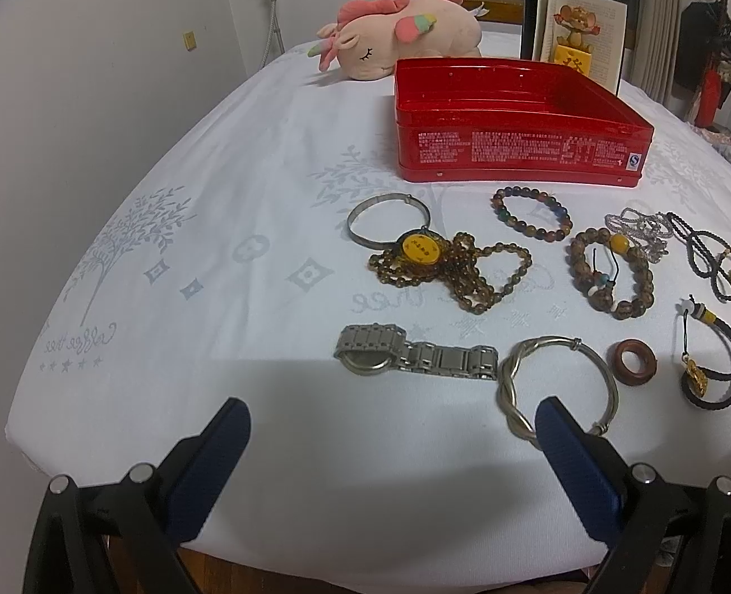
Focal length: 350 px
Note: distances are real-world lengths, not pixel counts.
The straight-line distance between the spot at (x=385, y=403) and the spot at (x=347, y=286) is 8 cm.
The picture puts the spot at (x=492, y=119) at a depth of 24 cm.
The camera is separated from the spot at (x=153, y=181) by 43 cm.
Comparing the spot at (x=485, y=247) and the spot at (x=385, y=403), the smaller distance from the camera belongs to the spot at (x=385, y=403).
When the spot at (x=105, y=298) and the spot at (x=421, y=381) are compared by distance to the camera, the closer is the spot at (x=421, y=381).
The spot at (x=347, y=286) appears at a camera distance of 22 cm.
